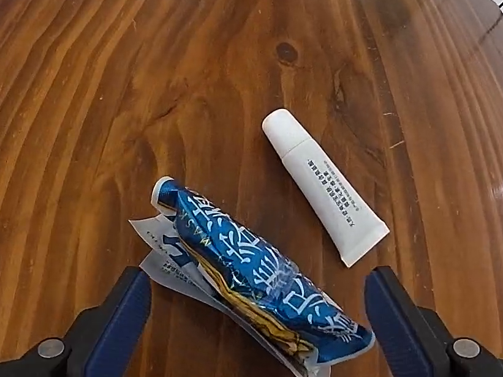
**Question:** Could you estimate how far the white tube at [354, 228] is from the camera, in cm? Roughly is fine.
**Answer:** It's roughly 17 centimeters from the lens.

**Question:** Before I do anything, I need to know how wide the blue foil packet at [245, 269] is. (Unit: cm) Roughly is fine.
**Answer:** Somewhere near 2 centimeters.

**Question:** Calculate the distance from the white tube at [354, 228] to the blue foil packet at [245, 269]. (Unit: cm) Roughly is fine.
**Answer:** Around 7 centimeters.

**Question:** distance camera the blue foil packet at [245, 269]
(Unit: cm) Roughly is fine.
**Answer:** Estimated at 11 centimeters.

